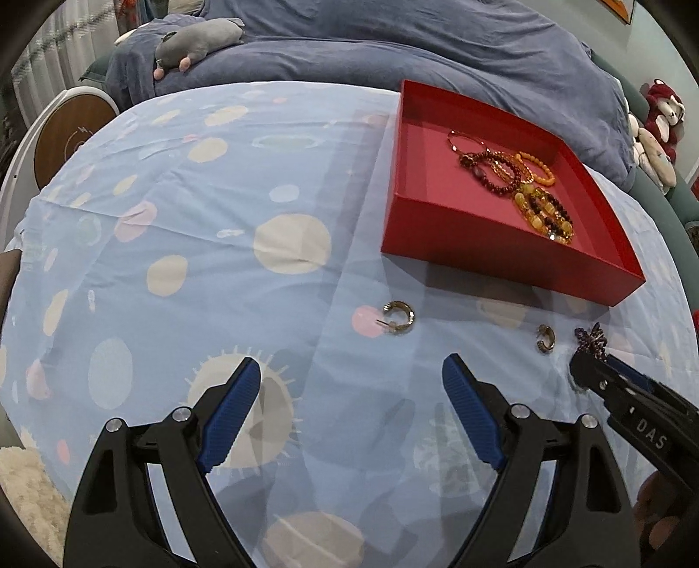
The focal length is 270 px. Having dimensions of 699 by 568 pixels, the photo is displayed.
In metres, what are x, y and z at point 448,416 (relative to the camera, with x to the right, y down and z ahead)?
(0.052, 0.070, 0.123)

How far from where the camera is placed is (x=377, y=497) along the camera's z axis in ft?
0.327

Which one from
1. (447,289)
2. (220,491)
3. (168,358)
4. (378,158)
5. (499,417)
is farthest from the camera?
(378,158)

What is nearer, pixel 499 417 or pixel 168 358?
pixel 499 417

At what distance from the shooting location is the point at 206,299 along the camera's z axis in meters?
0.146

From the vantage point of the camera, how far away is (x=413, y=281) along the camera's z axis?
0.163m

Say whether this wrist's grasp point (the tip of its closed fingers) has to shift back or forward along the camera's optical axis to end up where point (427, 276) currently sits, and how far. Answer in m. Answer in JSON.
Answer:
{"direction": "forward", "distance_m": 0.035}

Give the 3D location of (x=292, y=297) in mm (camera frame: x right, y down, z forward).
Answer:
(-32, 8, 151)

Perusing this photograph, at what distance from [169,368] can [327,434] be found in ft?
0.311

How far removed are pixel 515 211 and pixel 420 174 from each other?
0.319 feet

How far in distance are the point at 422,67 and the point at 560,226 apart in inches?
29.09

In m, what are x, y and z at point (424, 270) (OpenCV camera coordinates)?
(0.048, -0.008, 0.167)

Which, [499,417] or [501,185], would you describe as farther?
[501,185]

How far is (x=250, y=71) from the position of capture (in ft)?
2.023

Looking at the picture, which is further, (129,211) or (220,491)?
(129,211)

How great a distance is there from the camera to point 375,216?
7.43 inches

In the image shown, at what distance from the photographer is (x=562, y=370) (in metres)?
0.136

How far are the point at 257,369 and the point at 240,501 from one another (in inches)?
2.86

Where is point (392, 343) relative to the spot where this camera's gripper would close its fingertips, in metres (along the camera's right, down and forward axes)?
(0.024, -0.003, 0.012)

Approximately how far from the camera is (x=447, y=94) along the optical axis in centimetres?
25.2

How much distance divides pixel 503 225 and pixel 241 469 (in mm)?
186

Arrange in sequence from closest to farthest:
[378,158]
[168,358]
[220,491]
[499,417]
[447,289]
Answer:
[499,417]
[220,491]
[168,358]
[447,289]
[378,158]

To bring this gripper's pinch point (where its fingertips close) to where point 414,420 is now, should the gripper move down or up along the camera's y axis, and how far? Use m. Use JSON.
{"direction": "down", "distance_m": 0.035}

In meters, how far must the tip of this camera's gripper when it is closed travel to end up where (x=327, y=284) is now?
0.046

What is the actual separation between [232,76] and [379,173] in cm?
81.9

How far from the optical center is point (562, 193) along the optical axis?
0.246 m

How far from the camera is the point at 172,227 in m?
0.172
